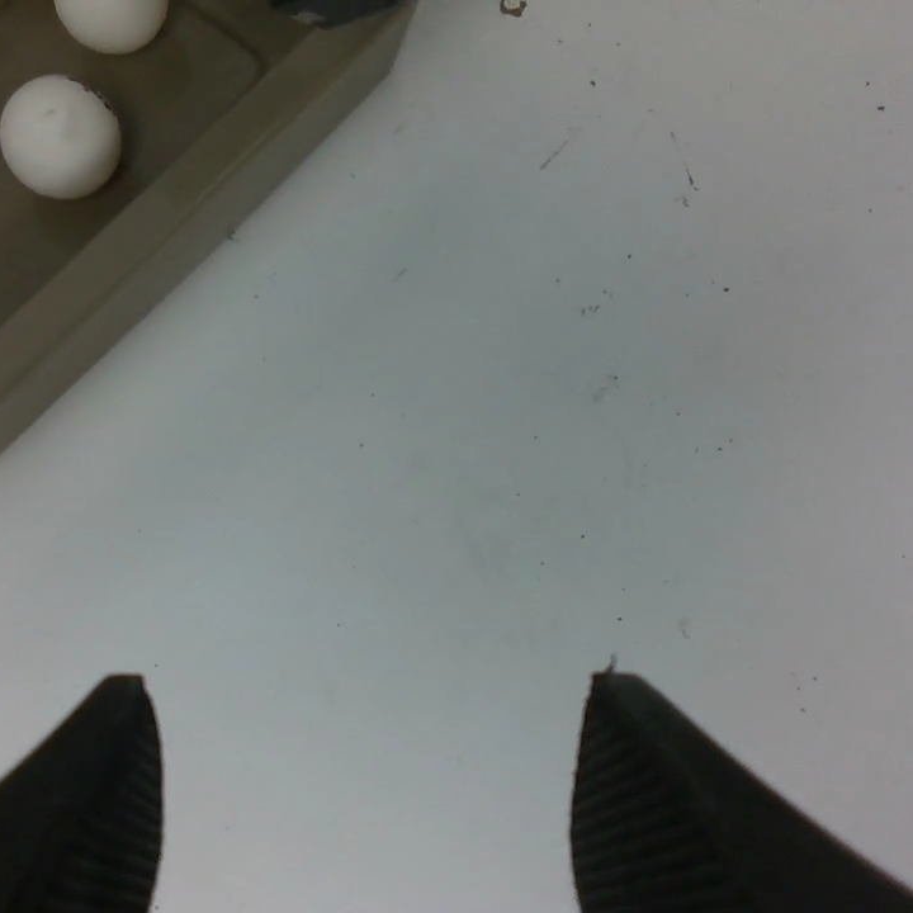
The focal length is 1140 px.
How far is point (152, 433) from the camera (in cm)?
38.7
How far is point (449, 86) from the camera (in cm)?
43.2
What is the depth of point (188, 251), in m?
0.372
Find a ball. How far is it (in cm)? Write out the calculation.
Location: (58, 122)
Edges: (29, 188), (89, 88)
Size in the image = √((89 - 29)² + (188 - 88)²) = 117 px
Actual size ≈ 3.9 cm
Depth = focal length × actual size / size in the image = 1140 × 3.9 / 117 = 38.0 cm
